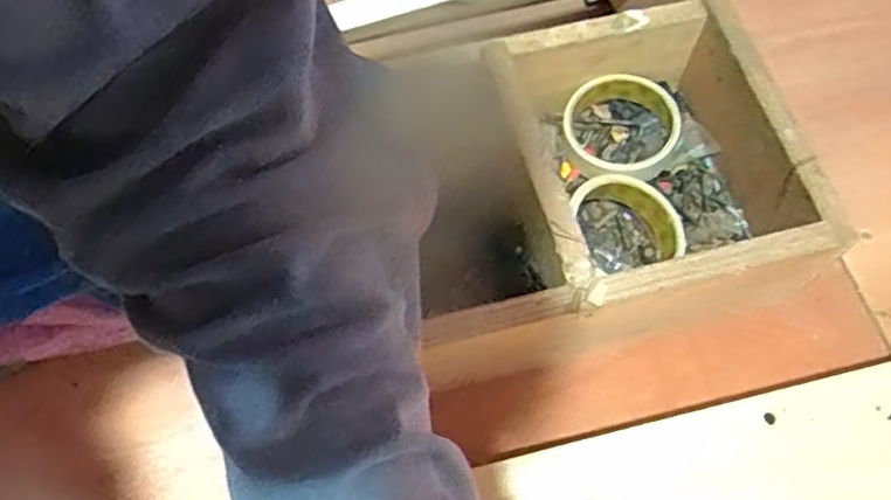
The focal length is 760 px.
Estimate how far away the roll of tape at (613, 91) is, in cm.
59.5
